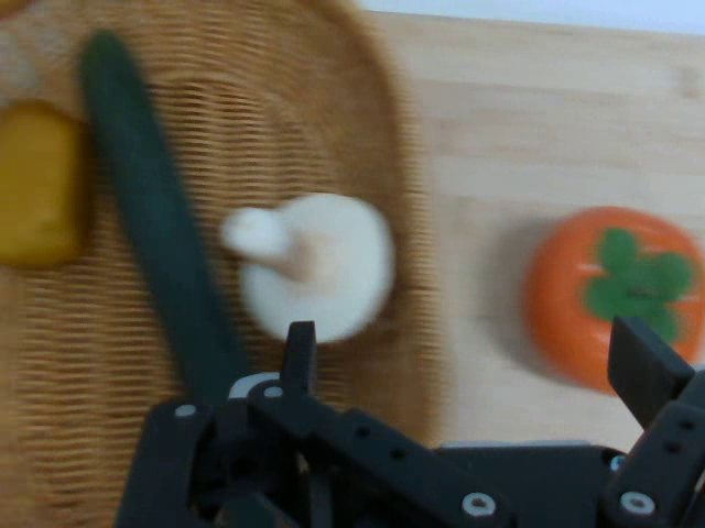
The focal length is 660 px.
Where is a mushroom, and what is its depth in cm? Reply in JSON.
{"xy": [320, 264], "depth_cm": 31.2}
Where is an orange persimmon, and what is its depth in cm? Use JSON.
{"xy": [605, 293], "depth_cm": 28.8}
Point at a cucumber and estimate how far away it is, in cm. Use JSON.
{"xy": [154, 241], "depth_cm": 31.8}
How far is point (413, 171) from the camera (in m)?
0.304
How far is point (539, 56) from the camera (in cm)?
39.8
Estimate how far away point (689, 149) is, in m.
0.377
